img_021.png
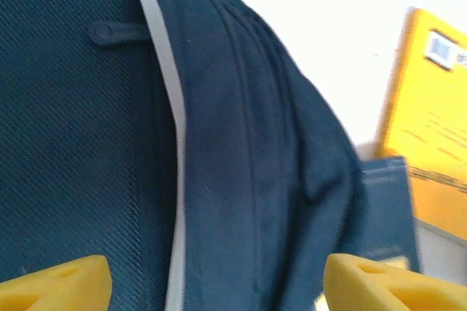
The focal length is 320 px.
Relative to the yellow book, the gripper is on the left.
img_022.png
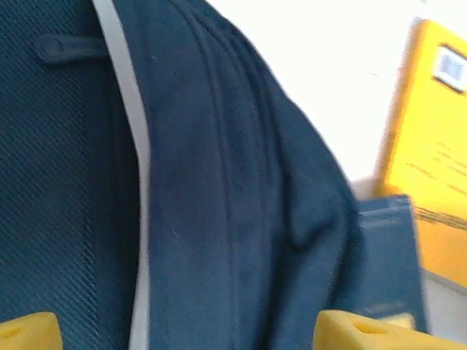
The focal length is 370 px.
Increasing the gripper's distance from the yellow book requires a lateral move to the left.
